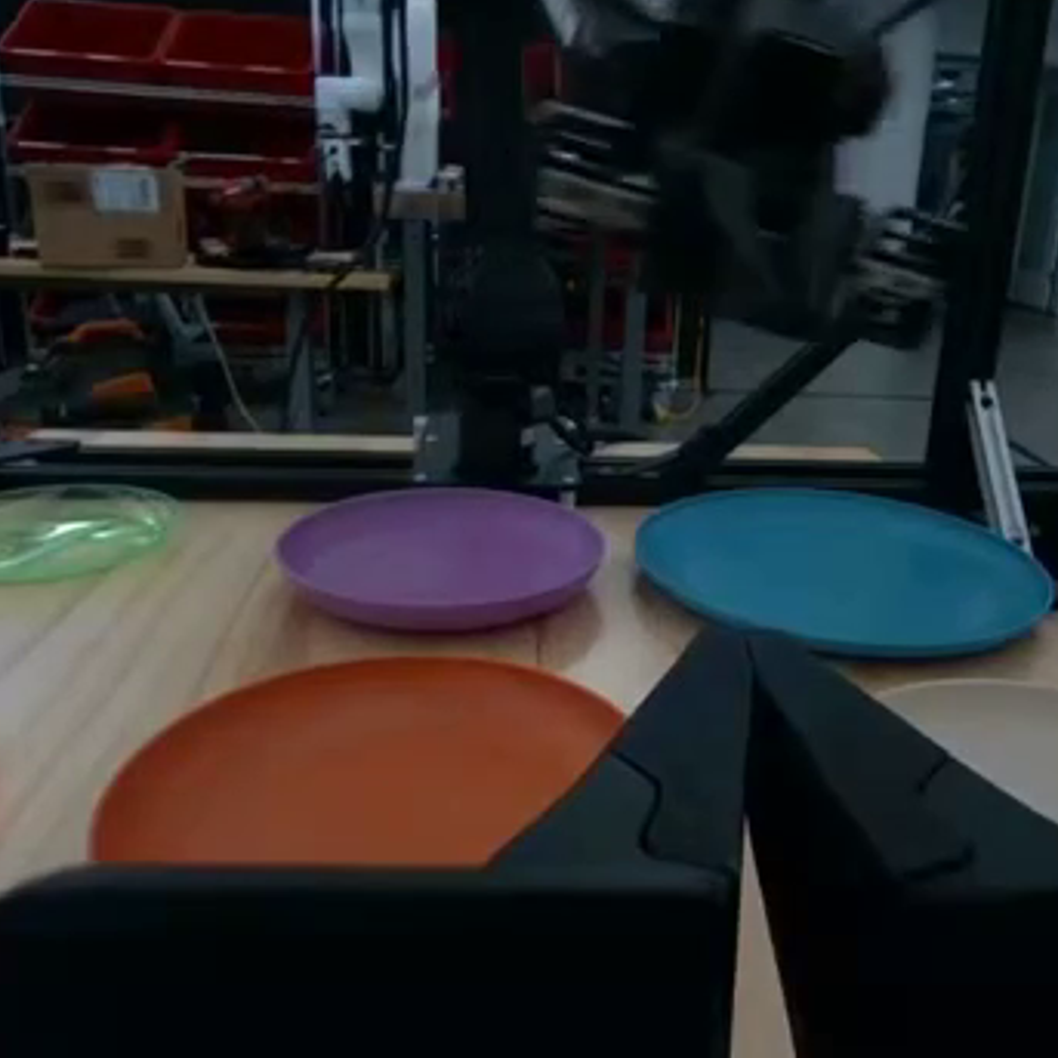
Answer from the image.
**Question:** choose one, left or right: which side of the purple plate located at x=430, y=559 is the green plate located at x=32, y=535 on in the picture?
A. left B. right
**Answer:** A

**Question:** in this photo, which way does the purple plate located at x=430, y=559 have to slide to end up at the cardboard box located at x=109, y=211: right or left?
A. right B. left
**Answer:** B

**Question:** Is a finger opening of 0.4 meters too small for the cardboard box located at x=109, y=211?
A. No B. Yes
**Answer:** A

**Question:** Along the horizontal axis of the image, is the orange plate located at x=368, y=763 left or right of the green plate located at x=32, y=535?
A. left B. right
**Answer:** B

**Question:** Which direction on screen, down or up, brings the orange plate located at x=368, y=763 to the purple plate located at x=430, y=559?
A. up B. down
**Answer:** A

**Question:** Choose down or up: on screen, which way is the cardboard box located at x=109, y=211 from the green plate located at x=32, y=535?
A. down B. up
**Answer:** B

